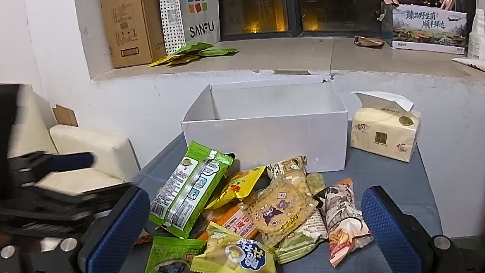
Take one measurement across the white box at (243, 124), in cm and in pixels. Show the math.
Actual size: about 28.1 cm
Edges: (181, 124), (347, 124)
Apparent size = 347 - 181 = 166 px
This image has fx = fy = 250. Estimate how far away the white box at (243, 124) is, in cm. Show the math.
Distance from the camera = focal length * actual size / apparent size = 250 * 28.1 / 166 = 42.3 cm
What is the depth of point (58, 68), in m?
0.944
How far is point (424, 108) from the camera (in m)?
0.529
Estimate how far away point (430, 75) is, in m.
0.500
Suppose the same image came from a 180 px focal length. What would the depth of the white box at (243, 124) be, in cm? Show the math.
Distance from the camera = focal length * actual size / apparent size = 180 * 28.1 / 166 = 30.5 cm
